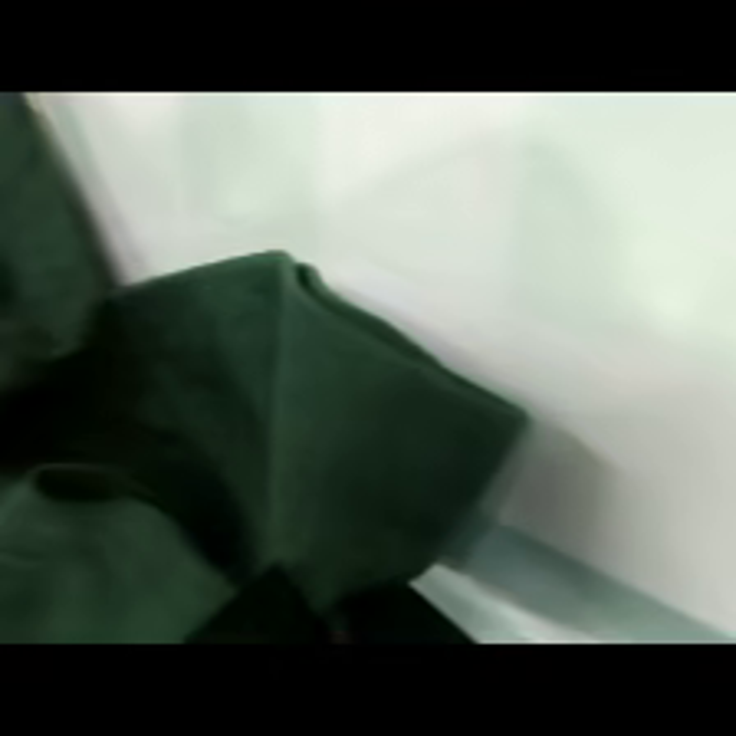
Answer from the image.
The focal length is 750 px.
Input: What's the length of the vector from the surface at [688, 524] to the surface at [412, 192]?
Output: 2.8 in
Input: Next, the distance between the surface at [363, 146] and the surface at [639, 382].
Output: 2.5 in
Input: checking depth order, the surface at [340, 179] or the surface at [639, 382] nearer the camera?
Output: the surface at [639, 382]
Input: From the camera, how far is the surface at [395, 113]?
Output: 5.0 in
